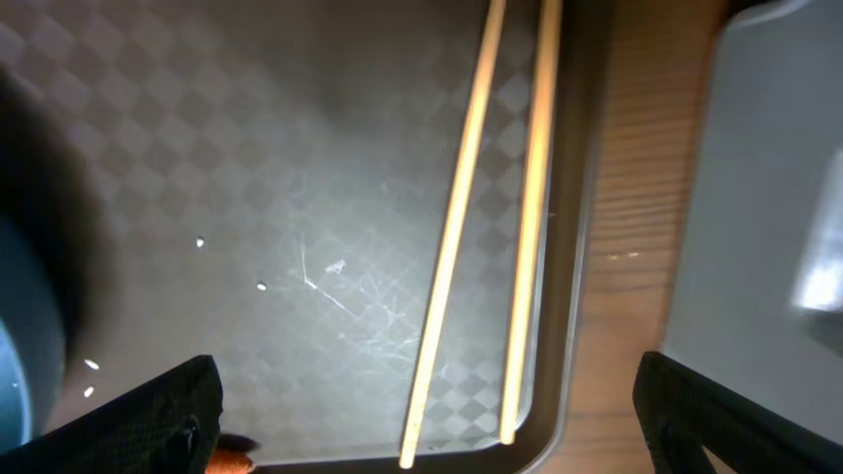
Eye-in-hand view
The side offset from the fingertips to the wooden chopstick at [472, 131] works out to 2 centimeters to the right.
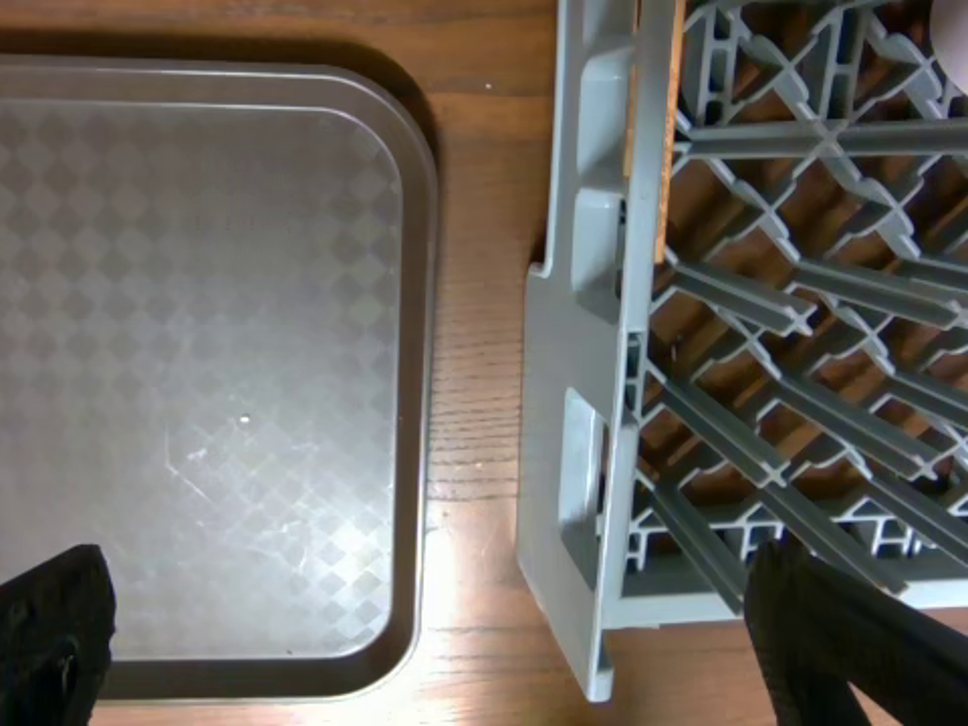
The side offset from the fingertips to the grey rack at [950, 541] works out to 23 centimeters to the right.
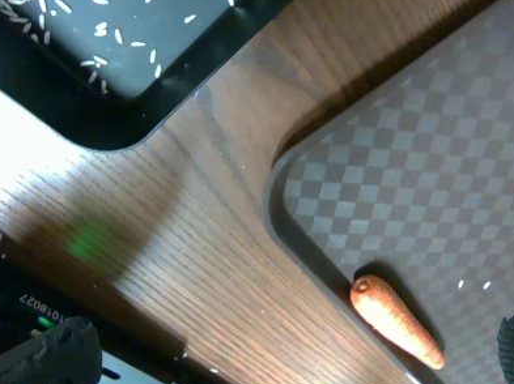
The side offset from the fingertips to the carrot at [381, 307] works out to 6 centimeters to the right.
